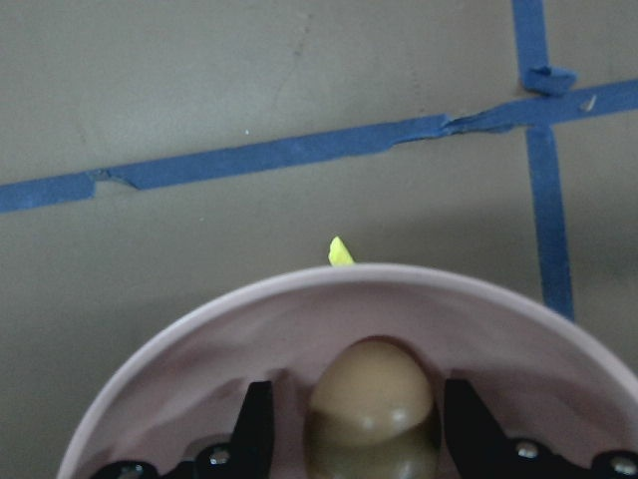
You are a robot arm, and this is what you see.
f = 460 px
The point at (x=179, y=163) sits 6.4 inches from the camera.
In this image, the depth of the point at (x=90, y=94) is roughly 6.4 inches.
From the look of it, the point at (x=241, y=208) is 6.4 inches from the camera.
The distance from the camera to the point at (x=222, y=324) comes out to 5.2 inches.
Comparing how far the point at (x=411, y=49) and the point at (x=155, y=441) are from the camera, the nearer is the point at (x=155, y=441).
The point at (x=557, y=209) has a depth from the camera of 6.2 inches.
